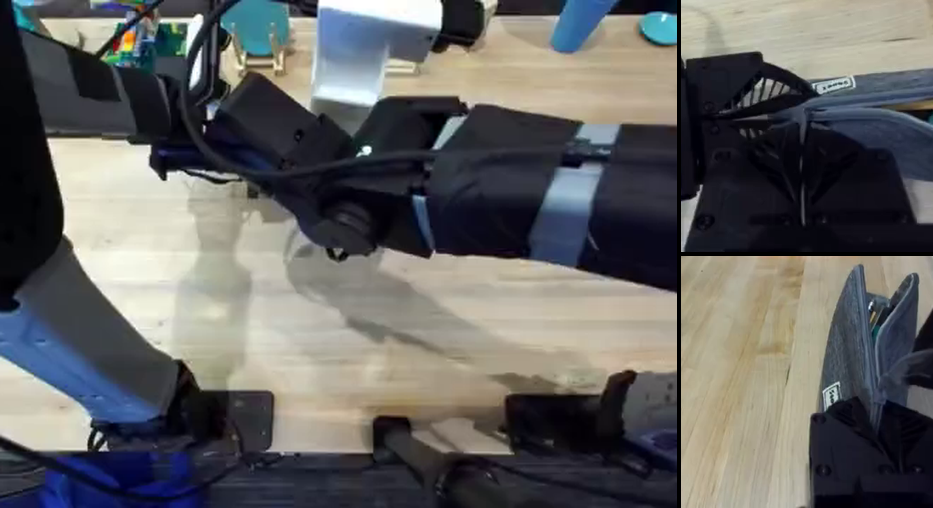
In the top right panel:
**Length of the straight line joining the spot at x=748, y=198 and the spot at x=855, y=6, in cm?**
roughly 27.3 centimetres

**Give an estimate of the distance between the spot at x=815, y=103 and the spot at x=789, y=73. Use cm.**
roughly 3.2 centimetres

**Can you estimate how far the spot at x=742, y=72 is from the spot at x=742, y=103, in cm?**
roughly 2.3 centimetres

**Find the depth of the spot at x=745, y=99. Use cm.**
roughly 24.5 centimetres

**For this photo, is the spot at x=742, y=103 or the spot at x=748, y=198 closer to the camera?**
the spot at x=748, y=198

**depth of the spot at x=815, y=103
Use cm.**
roughly 23.1 centimetres

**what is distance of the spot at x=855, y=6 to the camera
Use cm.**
roughly 33.7 centimetres

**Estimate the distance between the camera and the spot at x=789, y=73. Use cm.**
roughly 24.0 centimetres

